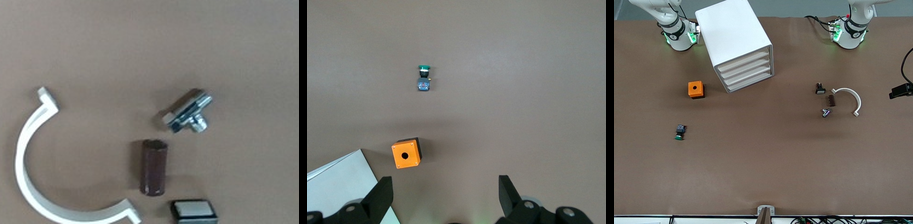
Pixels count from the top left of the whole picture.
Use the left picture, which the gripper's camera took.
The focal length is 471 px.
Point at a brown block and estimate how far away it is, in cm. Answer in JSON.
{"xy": [151, 166], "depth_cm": 53.4}
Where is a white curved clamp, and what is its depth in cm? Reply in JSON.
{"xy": [39, 199], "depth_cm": 54.9}
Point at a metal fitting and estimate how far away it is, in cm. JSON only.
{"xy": [189, 113], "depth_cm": 52.7}
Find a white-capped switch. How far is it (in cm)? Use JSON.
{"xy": [194, 216], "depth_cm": 55.7}
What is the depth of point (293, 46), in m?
0.536
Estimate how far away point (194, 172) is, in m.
0.572
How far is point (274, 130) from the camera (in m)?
0.566
